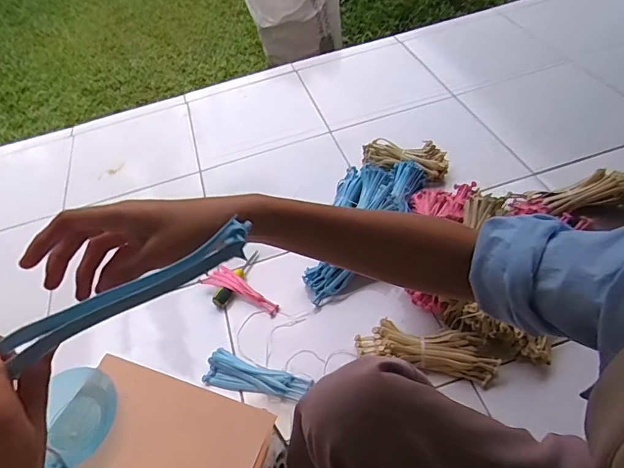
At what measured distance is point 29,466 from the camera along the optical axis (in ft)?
0.731

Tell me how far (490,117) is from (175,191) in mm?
906

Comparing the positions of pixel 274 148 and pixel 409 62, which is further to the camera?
pixel 409 62

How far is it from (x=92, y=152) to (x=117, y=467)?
109.5cm

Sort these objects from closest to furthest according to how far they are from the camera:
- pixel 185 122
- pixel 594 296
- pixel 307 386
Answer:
1. pixel 594 296
2. pixel 307 386
3. pixel 185 122

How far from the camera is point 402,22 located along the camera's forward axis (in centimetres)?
204.1

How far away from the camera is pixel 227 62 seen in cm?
212.4

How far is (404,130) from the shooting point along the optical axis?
4.381 feet

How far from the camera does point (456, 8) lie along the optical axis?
2.035 meters

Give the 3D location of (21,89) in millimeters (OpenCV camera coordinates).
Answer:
(-1402, -696, 2148)

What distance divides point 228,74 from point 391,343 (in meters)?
1.657

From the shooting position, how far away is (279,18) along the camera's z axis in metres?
1.648

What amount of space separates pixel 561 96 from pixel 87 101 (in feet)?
6.265

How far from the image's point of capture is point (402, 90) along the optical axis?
1.659 metres

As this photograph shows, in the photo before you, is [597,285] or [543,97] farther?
[543,97]

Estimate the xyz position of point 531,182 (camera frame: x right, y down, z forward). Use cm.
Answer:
(51.8, -12.1, 105.4)

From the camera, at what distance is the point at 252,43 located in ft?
7.236

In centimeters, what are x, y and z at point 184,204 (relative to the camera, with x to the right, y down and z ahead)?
(-8.9, -2.0, 30.9)

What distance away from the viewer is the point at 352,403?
379 millimetres

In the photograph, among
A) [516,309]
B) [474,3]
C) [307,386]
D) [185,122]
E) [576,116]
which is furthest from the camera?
[474,3]

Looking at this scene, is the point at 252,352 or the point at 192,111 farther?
the point at 192,111

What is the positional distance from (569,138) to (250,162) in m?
0.885

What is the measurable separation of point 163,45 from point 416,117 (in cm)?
157.3
